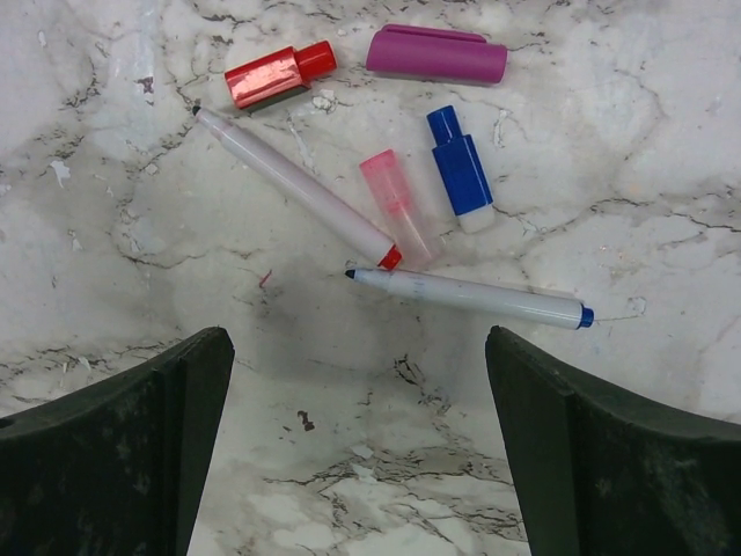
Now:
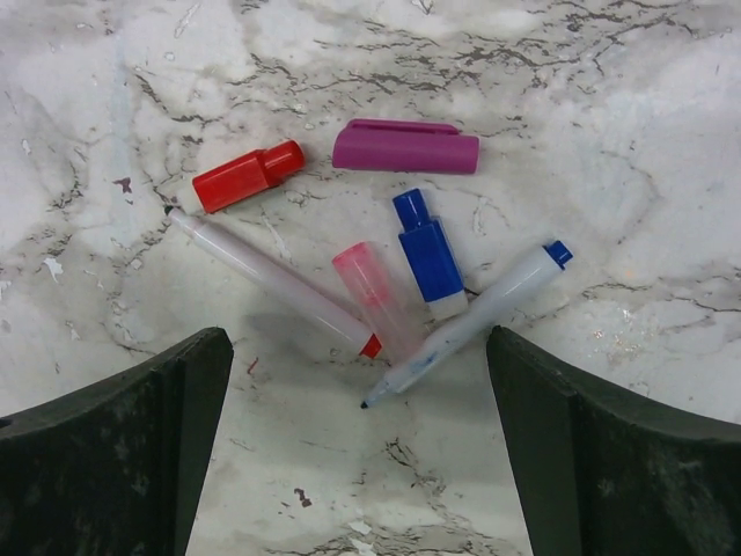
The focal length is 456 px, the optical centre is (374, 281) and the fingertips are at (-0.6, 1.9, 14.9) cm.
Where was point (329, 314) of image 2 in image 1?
[350, 225]
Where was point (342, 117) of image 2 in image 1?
[374, 24]
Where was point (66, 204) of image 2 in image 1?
[81, 103]
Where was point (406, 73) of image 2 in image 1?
out of view
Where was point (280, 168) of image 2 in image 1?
[313, 69]
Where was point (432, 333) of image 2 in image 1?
[448, 246]
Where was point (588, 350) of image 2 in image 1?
[593, 264]
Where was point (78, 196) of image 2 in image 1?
[94, 94]
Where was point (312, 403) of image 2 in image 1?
[322, 318]
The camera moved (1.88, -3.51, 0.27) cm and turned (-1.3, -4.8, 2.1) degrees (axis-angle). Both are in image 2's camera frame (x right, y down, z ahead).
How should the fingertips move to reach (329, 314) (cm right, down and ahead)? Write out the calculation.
Same point in image 1: (350, 225)
Lens distortion: small
Corrected for the turn = (350, 225) rotated by (1.3, 4.8, -2.1) degrees = (386, 215)
Parallax in y = 215 - 314 = -99 px
Pixels from centre = 215 - 281 = -66 px
Depth = (focal length * move down - pixels from centre * move ahead) / parallax = (456 * (-3.51) - (-66) * 0.27) / (-99) = (-1600.56 - (-17.82)) / (-99) = -1582.74 / (-99) = 16.0 cm
Right of the camera = (x - centre x) * depth / focal length = (329 - 374) * 16.0 / 456 = -1.6 cm
Down from the camera = (y - centre y) * depth / focal length = (314 - 281) * 16.0 / 456 = 1.2 cm
Offset = (right, down, depth) - fingertips = (-1.6, 1.2, 16.0) - (-0.6, 1.9, 14.9) = (-1.0, -0.7, 1.1) cm
If I closed now, would that point be between the fingertips? maybe
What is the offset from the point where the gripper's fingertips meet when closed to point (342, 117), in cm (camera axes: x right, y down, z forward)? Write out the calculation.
Same point in image 1: (374, 24)
Lens distortion: small
Corrected for the turn = (374, 24) rotated by (1.3, 4.8, -2.1) degrees = (403, 9)
Parallax in y = 9 - 117 = -108 px
Pixels from centre = 9 - 281 = -272 px
Depth = (focal length * move down - pixels from centre * move ahead) / parallax = (456 * (-3.51) - (-272) * 0.27) / (-108) = (-1600.56 - (-73.44)) / (-108) = -1527.12 / (-108) = 14.1 cm
Right of the camera = (x - centre x) * depth / focal length = (342 - 374) * 14.1 / 456 = -1.0 cm
Down from the camera = (y - centre y) * depth / focal length = (117 - 281) * 14.1 / 456 = -5.1 cm
Offset = (right, down, depth) - fingertips = (-1.0, -5.1, 14.1) - (-0.6, 1.9, 14.9) = (-0.4, -7.0, -0.8) cm
If I closed now, would that point be between the fingertips? no
